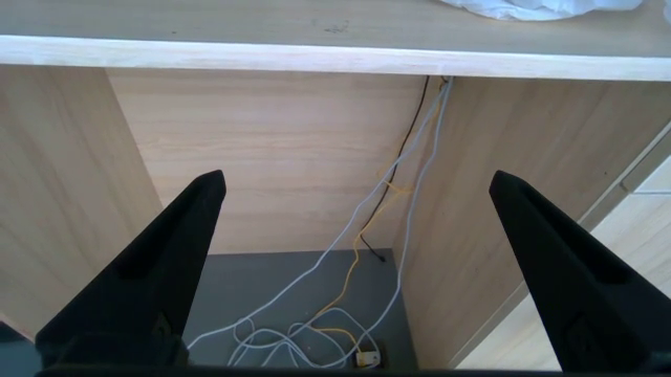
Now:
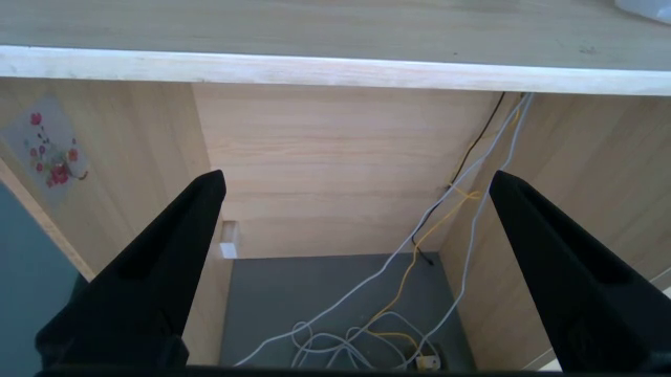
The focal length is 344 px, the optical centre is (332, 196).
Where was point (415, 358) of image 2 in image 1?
[354, 354]
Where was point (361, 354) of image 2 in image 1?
[300, 349]
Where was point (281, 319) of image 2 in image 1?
[224, 315]
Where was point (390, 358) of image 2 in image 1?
[330, 354]
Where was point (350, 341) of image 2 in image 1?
[291, 337]
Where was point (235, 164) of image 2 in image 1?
[166, 160]
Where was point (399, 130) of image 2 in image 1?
[329, 124]
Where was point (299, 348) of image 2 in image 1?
[239, 343]
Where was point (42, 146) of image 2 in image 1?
out of view
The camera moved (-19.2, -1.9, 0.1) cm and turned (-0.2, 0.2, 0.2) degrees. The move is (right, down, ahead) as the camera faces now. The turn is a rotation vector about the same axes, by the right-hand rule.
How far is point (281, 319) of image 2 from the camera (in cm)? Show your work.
Same point in image 1: (224, 315)
Lens distortion: small
Corrected for the turn = (224, 315) rotated by (0.2, -0.2, -0.2) degrees = (223, 314)
Parallax in x = 223 - 281 = -58 px
Pixels from centre = 223 - 332 = -109 px
Depth = (focal length × move right - pixels from centre × move ahead) / parallax = (344 × (-19.2) - (-109) × 0.1) / (-58) = (-6604.8 - (-10.9)) / (-58) = -6593.9 / (-58) = 113.7 cm
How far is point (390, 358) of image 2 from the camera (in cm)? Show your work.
Same point in image 1: (330, 354)
Lens distortion: small
Corrected for the turn = (330, 354) rotated by (0.2, -0.2, -0.2) degrees = (329, 353)
Parallax in x = 329 - 390 = -61 px
Pixels from centre = 329 - 332 = -3 px
Depth = (focal length × move right - pixels from centre × move ahead) / parallax = (344 × (-19.2) - (-3) × 0.1) / (-61) = (-6604.8 - (-0.3)) / (-61) = -6604.5 / (-61) = 108.3 cm
